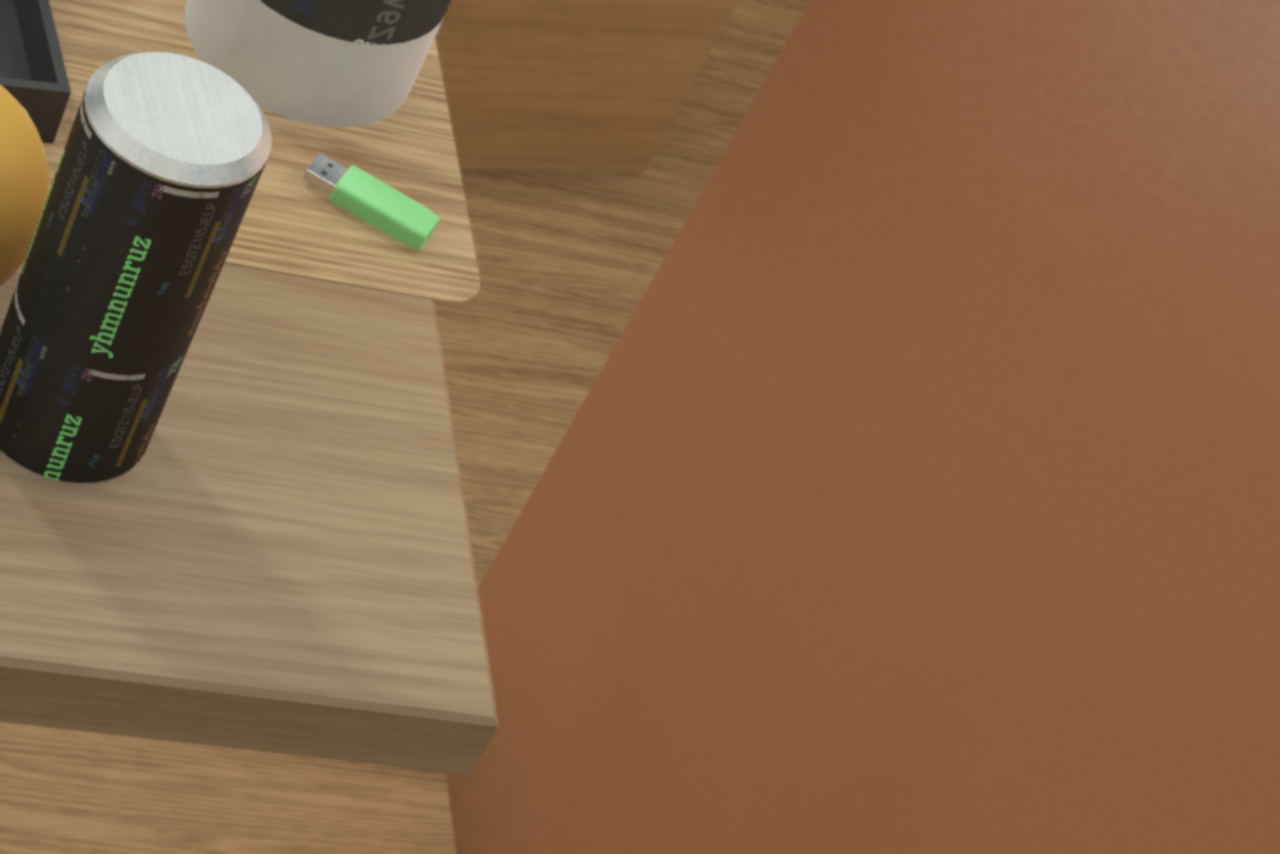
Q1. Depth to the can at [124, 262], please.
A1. 760 millimeters

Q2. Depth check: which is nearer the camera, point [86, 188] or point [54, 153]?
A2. point [86, 188]

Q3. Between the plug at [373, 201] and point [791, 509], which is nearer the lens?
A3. the plug at [373, 201]

